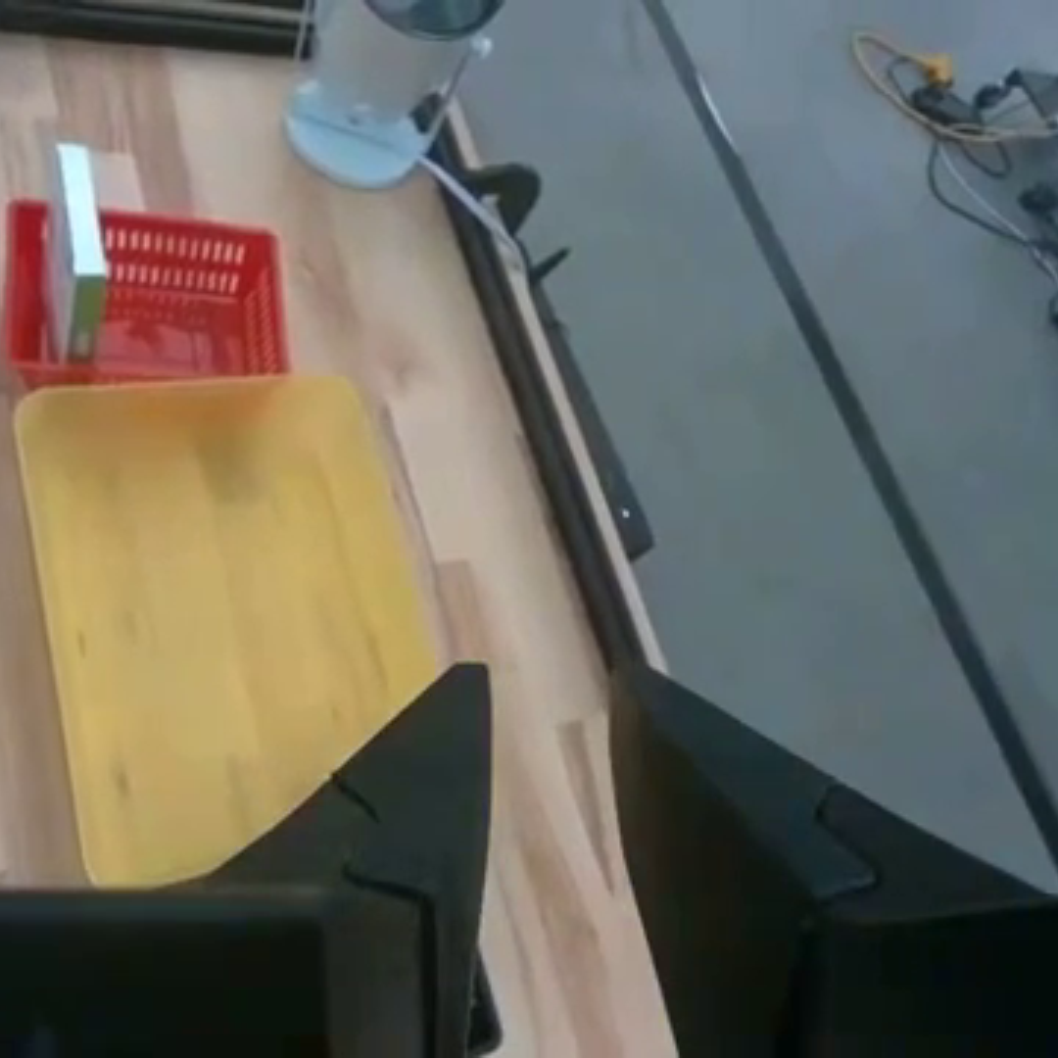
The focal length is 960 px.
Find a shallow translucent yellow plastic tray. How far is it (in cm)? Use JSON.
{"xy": [239, 642], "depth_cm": 53.7}
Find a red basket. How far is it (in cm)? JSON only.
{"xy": [195, 283], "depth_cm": 60.6}
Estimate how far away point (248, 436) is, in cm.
57.9
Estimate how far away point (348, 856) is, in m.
0.063
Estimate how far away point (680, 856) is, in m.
0.082
